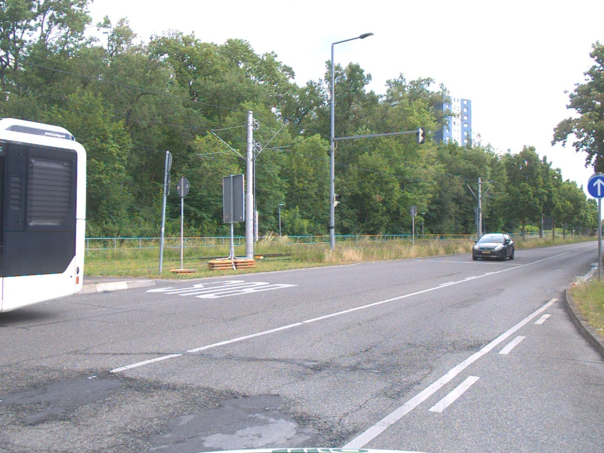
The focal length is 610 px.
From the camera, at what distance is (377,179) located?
230 ft

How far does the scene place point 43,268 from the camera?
31.9 ft

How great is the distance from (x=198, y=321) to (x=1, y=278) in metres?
3.16

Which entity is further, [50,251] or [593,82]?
[593,82]

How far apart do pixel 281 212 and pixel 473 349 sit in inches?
2022

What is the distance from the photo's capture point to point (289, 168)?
62.7m

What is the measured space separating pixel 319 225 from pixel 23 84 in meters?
33.9

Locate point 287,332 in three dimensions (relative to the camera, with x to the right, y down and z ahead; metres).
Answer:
(-0.23, 1.54, 9.25)

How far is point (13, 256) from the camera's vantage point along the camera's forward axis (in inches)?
364

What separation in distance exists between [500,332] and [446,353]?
7.17 ft

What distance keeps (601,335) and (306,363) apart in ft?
14.7

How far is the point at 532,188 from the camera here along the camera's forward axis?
6748 centimetres

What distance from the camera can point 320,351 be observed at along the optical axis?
7925 millimetres

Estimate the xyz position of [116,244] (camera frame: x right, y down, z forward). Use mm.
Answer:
(-10774, 1012, 35266)

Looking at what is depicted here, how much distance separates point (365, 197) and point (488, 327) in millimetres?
60470

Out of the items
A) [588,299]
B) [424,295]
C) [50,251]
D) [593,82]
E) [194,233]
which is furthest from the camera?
[194,233]

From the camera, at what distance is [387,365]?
7.12 m

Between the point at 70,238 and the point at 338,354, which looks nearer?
the point at 338,354

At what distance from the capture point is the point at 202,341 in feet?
27.6

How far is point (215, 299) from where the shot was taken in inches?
520

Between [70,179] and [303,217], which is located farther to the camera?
[303,217]

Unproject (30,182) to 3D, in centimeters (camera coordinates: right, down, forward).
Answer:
(-427, -66, 947)

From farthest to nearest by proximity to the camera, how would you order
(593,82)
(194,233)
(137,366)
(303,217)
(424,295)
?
1. (303,217)
2. (194,233)
3. (593,82)
4. (424,295)
5. (137,366)
